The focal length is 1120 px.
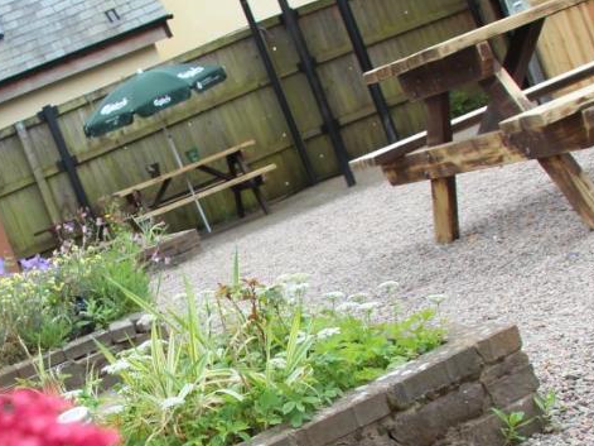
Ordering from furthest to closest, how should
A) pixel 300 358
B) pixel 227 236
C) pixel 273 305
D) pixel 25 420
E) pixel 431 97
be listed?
pixel 227 236 → pixel 431 97 → pixel 273 305 → pixel 300 358 → pixel 25 420

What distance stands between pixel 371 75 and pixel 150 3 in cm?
989

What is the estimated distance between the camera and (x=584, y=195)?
5775 mm

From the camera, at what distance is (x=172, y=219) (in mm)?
14271

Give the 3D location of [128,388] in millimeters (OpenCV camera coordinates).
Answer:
(-537, 525, 3494)

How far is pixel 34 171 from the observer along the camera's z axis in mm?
14013

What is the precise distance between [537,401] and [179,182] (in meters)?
11.1

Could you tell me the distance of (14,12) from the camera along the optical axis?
54.5 ft

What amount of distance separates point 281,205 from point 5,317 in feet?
23.7

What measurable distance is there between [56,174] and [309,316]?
1057cm

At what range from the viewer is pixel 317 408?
10.2 feet

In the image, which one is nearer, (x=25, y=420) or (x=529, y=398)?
(x=25, y=420)

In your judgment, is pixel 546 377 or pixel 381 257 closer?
pixel 546 377

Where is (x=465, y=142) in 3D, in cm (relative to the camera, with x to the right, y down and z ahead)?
(88, -42, 608)

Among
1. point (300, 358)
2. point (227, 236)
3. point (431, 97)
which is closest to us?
point (300, 358)

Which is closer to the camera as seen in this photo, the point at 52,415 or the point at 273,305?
the point at 52,415

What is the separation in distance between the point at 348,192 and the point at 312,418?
9.23m

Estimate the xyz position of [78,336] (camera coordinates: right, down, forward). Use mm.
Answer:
(-1316, 684, 6613)

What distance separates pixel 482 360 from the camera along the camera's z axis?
336 cm

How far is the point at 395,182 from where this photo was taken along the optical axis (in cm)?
709

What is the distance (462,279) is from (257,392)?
2.75m

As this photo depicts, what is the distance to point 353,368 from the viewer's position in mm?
3334

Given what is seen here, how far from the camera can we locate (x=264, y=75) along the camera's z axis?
14.6 m
